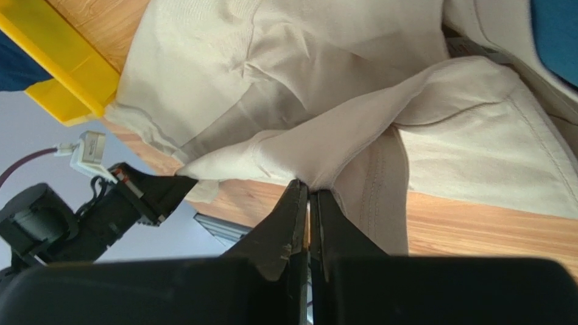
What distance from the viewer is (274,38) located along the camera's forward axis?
0.28 meters

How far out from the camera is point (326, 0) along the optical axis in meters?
0.22

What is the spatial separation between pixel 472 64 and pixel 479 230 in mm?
213

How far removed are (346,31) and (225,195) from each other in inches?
20.50

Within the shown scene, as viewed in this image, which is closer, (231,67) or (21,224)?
(231,67)

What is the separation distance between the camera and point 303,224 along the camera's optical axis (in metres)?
0.10

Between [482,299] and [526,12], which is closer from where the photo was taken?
[482,299]

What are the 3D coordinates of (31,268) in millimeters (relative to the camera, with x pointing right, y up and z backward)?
(-301, -123, -480)

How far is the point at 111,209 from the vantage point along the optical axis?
52.8 cm

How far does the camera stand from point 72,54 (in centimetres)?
49.3

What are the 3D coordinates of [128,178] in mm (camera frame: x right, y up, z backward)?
(-213, -20, -536)

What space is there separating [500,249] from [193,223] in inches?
32.62

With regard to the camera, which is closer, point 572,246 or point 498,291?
point 498,291

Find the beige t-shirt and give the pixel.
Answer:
(338, 108)

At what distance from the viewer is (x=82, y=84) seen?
1.629 feet

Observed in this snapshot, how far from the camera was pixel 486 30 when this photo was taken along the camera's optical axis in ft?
0.53

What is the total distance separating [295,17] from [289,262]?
0.20 meters

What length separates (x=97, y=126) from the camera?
2.827 feet
